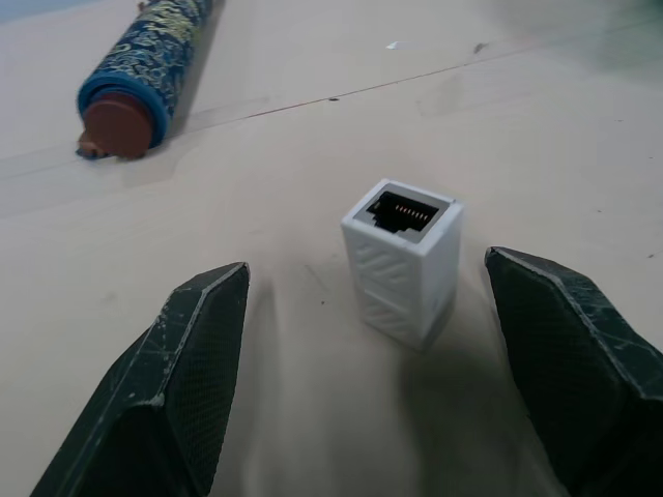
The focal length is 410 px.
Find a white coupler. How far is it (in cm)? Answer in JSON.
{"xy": [404, 259], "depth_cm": 8.1}
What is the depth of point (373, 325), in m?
0.103
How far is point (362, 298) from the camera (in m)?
0.096
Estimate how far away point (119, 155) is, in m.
0.175
